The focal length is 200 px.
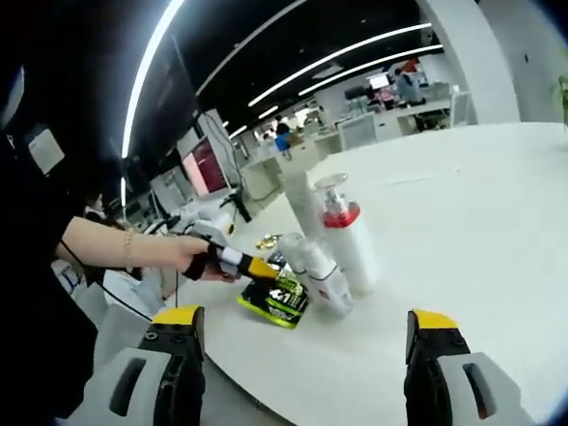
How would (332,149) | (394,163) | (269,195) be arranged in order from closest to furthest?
(394,163), (332,149), (269,195)

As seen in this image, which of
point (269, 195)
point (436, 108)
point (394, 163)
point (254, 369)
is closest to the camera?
point (254, 369)

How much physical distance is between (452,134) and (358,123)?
1.172 m

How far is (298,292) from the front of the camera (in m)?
0.302

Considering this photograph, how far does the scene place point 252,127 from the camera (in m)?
5.211

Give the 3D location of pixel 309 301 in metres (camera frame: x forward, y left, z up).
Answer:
(0.291, -0.038, -0.137)

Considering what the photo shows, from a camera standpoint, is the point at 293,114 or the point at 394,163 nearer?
the point at 394,163

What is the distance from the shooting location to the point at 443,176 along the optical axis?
1.316ft

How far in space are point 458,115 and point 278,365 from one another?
2.033m

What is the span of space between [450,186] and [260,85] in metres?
5.227

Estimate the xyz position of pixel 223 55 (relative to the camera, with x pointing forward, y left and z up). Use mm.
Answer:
(2627, 1094, 2717)

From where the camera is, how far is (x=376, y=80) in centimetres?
392.1

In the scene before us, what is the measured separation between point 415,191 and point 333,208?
1.070 feet

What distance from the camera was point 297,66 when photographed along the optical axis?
12.842 ft

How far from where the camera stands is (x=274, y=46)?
9.396ft

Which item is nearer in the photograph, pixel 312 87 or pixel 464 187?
pixel 464 187

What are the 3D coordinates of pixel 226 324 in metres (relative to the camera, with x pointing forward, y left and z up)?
(0.323, 0.108, -0.202)

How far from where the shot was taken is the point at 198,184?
91.2 cm

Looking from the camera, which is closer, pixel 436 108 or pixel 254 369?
pixel 254 369

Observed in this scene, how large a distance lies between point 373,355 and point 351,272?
111 mm

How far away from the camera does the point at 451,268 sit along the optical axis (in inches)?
7.93

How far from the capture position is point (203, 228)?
35.8cm

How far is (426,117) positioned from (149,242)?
127.30 inches
